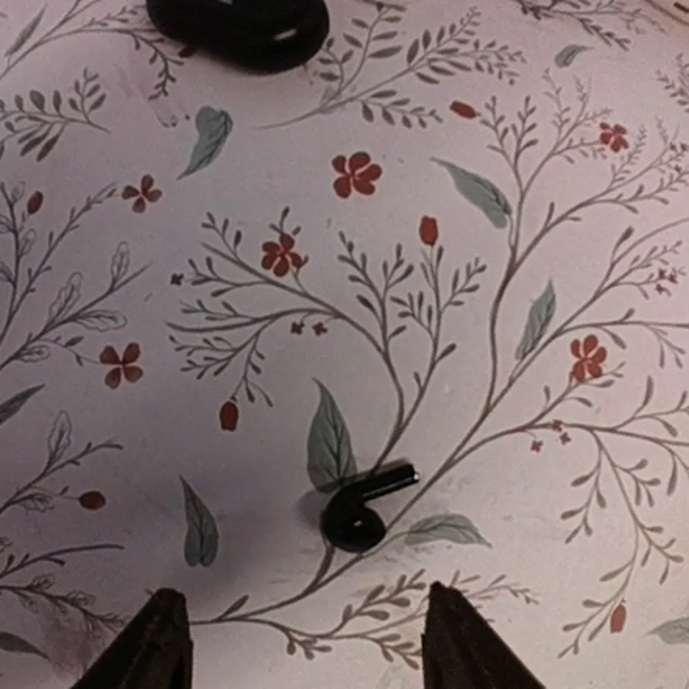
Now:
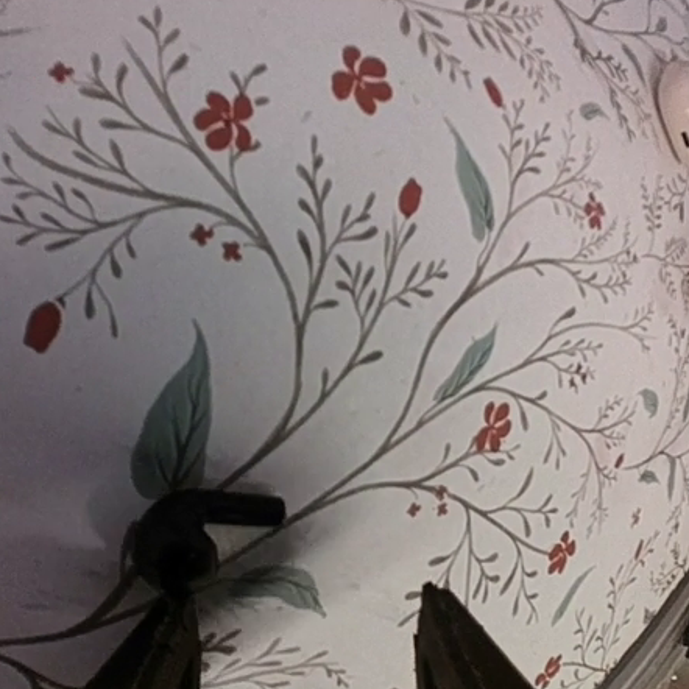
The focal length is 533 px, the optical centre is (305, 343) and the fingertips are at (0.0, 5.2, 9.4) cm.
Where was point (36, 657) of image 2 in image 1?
[285, 616]
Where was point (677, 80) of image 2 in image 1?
out of view
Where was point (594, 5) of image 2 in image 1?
out of view
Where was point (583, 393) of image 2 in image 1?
[679, 292]
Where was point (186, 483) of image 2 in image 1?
[348, 477]
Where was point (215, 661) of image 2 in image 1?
[413, 597]
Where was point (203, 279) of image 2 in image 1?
[309, 352]
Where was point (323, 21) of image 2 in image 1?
[309, 153]
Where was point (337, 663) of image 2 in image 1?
[519, 583]
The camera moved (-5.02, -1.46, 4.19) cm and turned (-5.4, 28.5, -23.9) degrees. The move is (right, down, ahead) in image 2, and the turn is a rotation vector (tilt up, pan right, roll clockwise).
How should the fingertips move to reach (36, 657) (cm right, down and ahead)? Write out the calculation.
Match in image 1: (285, 616)
Lens distortion: too large to triangulate
Depth by eye ≈ 8.0 cm
Right of the camera ≈ -5.1 cm
Down from the camera ≈ 5.9 cm
From the fingertips = (right, down, depth) - fingertips = (-5.1, 5.9, 8.0) - (0.0, 5.2, 9.4) = (-5.1, 0.7, -1.4) cm
Between the fingers? no
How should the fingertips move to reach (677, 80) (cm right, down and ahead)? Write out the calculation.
Match in image 1: out of view, so can't triangulate
Depth by eye ≈ 18.5 cm
Right of the camera ≈ 17.3 cm
Down from the camera ≈ -12.2 cm
From the fingertips = (right, down, depth) - fingertips = (17.3, -12.2, 18.5) - (0.0, 5.2, 9.4) = (17.3, -17.4, 9.1) cm
Between the fingers? no
